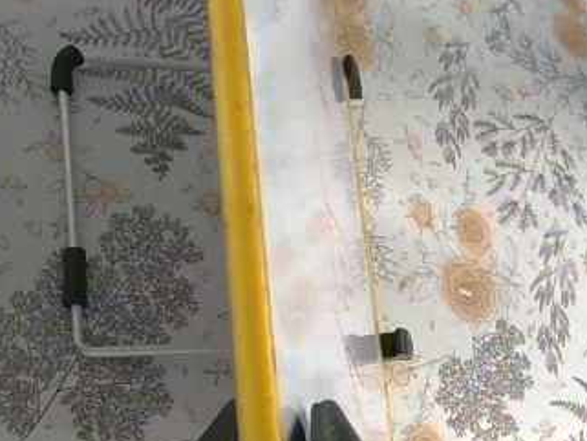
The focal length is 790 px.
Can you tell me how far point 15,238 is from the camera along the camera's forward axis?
35.1 centimetres

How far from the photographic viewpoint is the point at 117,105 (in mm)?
405

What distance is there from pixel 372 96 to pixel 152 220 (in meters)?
0.173

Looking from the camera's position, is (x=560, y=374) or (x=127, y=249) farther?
(x=560, y=374)

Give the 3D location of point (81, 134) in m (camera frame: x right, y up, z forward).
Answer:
(-0.103, 0.041, 0.389)

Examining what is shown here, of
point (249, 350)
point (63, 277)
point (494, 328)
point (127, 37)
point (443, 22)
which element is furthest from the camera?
point (443, 22)

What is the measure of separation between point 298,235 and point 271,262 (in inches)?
1.33

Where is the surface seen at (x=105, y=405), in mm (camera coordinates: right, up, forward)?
(-82, -81, 337)

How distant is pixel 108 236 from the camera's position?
37.2 centimetres

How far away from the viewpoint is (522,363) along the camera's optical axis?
45.9cm

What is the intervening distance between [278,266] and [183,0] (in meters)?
0.352

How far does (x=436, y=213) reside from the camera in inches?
18.74

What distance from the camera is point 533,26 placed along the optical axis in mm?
598

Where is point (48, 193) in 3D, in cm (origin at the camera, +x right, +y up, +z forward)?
(-11.3, 1.2, 36.8)

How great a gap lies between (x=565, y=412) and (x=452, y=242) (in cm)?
12.2

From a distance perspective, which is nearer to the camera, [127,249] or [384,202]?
[127,249]

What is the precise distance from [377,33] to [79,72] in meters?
0.200

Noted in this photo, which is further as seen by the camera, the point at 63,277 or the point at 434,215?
the point at 434,215

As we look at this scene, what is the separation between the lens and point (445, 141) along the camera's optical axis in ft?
1.653

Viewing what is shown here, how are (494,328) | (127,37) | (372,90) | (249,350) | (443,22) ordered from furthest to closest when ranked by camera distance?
1. (443,22)
2. (372,90)
3. (494,328)
4. (127,37)
5. (249,350)

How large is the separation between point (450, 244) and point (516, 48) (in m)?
0.185

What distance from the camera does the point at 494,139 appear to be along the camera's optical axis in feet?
1.729

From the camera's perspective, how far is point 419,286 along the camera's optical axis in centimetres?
44.7
